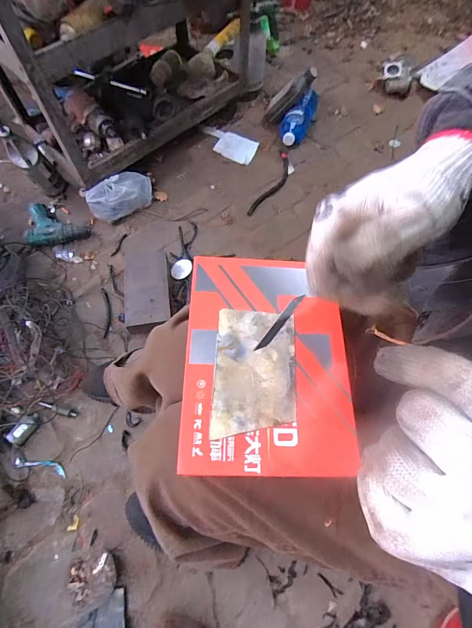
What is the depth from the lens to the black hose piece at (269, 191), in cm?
109.7
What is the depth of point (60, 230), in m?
0.966
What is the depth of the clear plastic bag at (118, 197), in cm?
101.2
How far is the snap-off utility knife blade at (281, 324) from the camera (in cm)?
32.8
